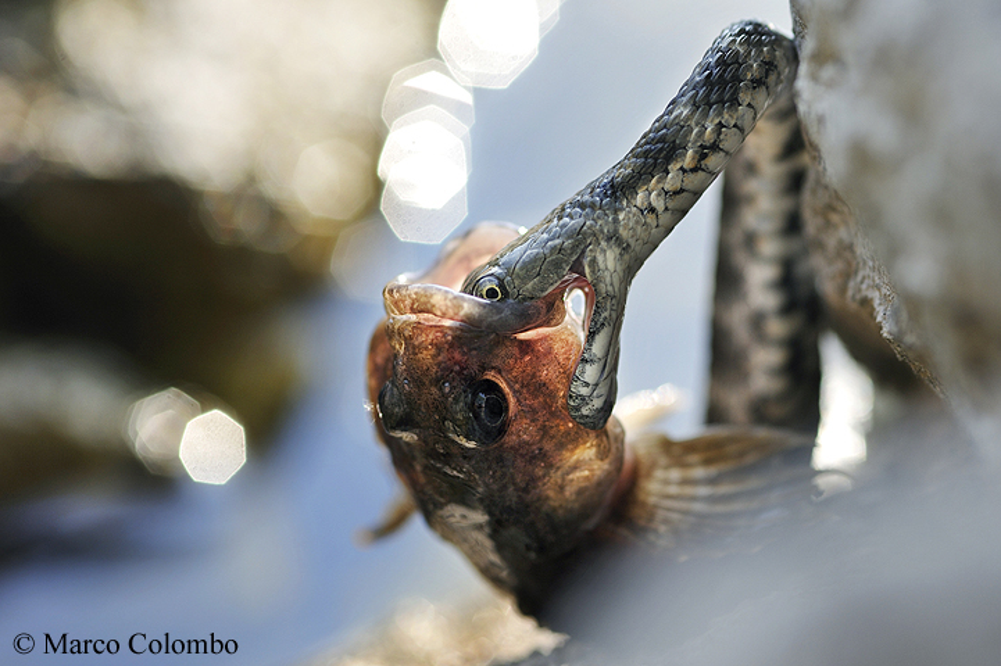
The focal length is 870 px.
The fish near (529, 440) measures 3.8 cm across.
